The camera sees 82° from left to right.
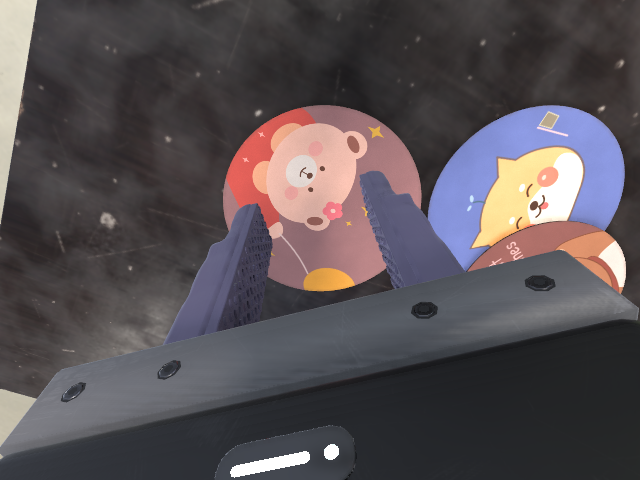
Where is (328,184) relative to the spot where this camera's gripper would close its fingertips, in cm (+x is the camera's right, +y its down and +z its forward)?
(1.0, -2.9, 10.5)

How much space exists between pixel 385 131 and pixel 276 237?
0.12 m

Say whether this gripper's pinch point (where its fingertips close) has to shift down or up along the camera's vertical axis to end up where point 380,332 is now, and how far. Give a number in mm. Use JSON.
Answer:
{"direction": "down", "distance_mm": 31}

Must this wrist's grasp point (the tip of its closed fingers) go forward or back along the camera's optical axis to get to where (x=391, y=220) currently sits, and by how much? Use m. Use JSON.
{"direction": "back", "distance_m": 0.060}

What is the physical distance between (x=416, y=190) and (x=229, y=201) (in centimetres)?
14.9

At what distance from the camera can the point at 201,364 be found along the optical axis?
0.07m

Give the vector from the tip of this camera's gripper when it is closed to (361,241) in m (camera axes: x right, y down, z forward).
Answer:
(0.038, 0.016, 0.129)

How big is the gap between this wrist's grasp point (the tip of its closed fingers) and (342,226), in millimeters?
124

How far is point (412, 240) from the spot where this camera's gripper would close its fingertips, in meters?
0.08

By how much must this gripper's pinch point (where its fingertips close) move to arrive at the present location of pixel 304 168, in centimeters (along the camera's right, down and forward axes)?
(-0.9, -4.0, 9.9)

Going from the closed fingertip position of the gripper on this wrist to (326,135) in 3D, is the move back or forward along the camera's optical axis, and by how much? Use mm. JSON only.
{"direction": "forward", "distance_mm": 88}

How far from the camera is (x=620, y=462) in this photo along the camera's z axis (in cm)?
3.9

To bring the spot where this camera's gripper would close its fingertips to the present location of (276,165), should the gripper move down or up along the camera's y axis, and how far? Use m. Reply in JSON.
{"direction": "up", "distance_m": 0.042}

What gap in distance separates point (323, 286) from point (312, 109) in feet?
0.50

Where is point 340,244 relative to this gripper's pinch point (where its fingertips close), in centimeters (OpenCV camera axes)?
(2.0, 1.9, 13.0)

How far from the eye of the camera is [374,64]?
255 millimetres

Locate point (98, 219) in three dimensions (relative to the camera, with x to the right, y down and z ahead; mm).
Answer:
(-178, -16, 298)

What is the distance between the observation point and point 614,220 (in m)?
0.32

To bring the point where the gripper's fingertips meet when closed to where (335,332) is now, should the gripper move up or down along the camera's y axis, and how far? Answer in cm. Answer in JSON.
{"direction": "down", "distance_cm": 3.2}

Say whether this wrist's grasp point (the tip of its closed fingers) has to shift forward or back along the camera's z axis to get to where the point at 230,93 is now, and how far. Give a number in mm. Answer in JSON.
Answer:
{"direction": "forward", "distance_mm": 75}
